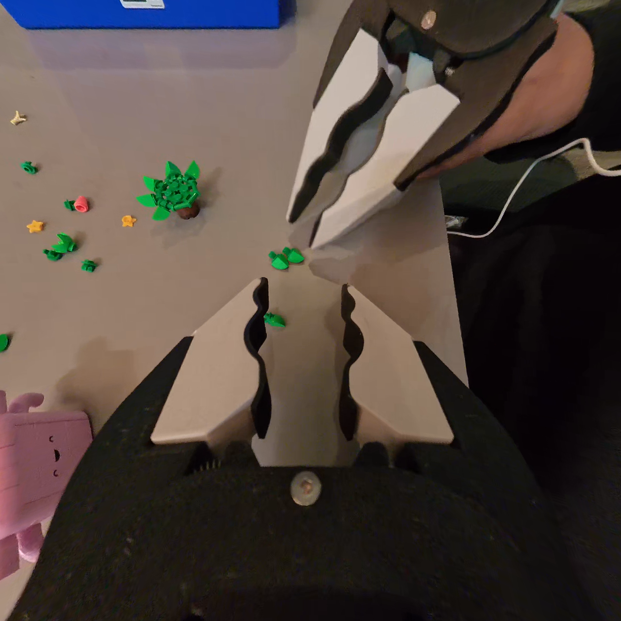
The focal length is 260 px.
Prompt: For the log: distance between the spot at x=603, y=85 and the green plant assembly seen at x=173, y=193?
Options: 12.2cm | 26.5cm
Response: 26.5cm

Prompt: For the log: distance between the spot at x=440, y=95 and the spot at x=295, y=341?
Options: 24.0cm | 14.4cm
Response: 14.4cm

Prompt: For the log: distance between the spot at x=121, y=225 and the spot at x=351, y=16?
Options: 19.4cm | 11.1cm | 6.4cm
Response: 19.4cm

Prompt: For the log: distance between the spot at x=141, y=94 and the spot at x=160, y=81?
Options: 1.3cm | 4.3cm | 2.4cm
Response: 2.4cm

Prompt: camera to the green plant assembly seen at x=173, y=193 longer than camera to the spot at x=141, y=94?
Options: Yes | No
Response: No

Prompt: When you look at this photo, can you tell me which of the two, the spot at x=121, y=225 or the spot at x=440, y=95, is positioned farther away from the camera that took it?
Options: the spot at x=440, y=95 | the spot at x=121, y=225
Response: the spot at x=121, y=225

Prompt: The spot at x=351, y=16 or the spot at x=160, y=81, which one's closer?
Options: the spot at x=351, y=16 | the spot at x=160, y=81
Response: the spot at x=351, y=16

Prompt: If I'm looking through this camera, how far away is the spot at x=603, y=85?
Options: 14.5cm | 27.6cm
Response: 14.5cm

